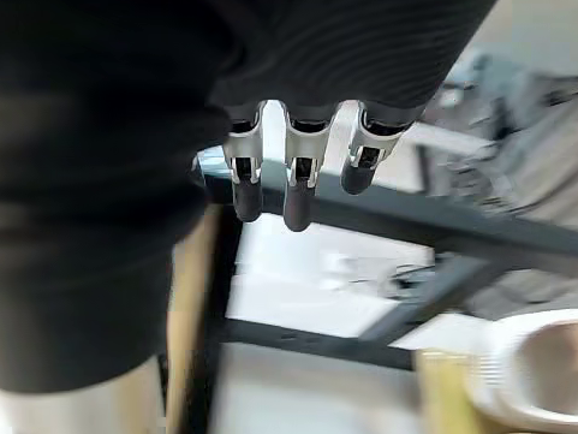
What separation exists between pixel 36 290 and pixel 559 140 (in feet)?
3.561

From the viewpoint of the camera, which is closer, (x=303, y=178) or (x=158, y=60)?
(x=158, y=60)

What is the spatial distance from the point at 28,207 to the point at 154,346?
3.1cm

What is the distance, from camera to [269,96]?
0.075m

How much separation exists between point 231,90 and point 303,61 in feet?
0.048

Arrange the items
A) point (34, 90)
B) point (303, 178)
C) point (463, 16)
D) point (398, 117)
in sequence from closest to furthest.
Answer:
point (34, 90) < point (463, 16) < point (398, 117) < point (303, 178)

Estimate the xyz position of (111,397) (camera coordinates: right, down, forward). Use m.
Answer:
(-0.029, 0.030, 0.057)

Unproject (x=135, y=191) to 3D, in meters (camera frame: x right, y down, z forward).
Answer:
(-0.021, -0.004, 0.049)

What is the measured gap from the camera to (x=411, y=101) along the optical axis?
0.273ft

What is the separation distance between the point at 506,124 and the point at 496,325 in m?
0.930

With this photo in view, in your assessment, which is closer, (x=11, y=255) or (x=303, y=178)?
(x=11, y=255)

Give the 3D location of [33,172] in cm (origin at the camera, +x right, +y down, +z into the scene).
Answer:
(-3.1, -0.5, 4.2)

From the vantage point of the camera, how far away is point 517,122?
1023 mm

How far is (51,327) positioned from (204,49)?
45 mm

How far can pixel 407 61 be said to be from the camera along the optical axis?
0.067m

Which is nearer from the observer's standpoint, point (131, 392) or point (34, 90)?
point (34, 90)

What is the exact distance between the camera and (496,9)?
759 millimetres

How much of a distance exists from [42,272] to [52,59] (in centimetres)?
2.7

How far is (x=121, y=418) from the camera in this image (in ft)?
0.203

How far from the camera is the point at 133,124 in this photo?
0.045 m

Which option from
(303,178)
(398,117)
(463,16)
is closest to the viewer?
(463,16)

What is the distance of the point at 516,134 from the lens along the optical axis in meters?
1.017

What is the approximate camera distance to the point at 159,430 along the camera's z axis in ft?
0.236
